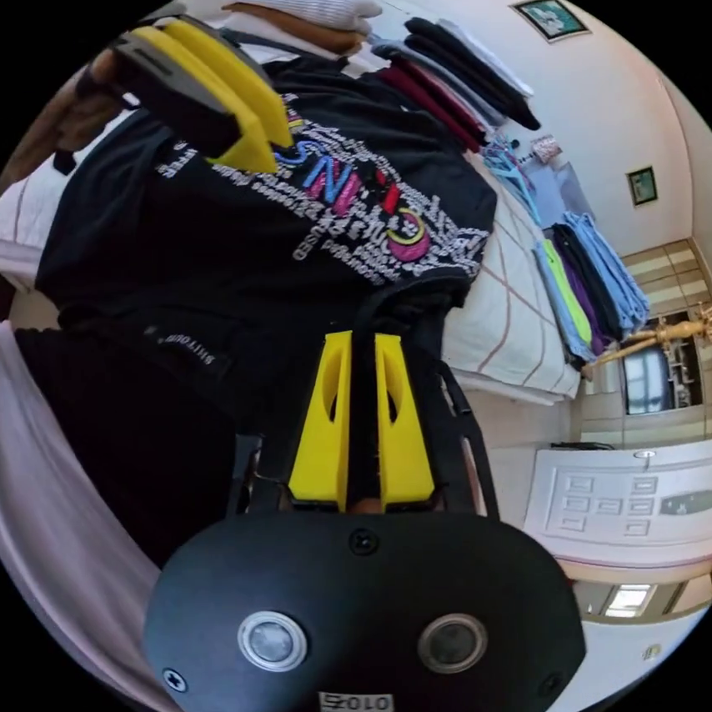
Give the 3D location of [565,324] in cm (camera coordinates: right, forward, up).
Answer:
(63.0, 52.6, 10.3)

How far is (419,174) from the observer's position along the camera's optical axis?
298 mm

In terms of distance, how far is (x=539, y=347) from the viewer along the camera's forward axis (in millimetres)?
440

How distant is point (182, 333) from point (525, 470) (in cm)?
229.5

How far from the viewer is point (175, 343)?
0.152 meters

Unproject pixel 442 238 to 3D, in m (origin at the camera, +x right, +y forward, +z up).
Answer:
(0.119, 0.290, 0.165)

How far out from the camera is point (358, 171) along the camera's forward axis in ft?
0.758

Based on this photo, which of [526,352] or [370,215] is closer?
[370,215]

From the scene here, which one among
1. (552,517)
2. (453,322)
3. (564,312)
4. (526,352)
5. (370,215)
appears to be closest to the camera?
(370,215)

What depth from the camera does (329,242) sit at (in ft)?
0.693

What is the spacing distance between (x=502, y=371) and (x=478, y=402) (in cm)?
94.5

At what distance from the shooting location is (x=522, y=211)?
0.679 m

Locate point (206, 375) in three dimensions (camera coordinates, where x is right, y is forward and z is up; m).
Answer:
(-0.115, 0.158, -0.014)

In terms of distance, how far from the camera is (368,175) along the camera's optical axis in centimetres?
23.8

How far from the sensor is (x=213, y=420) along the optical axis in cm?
15.8

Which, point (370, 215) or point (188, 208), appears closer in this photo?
point (188, 208)

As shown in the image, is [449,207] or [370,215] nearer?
[370,215]

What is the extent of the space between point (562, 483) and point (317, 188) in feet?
8.264

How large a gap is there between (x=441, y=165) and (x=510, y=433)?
5.636ft

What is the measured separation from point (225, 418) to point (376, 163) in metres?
0.341

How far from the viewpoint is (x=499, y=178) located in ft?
2.139

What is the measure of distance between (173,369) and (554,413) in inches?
122.19

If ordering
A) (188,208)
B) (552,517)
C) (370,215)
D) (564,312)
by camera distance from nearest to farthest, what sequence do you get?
(188,208) → (370,215) → (564,312) → (552,517)
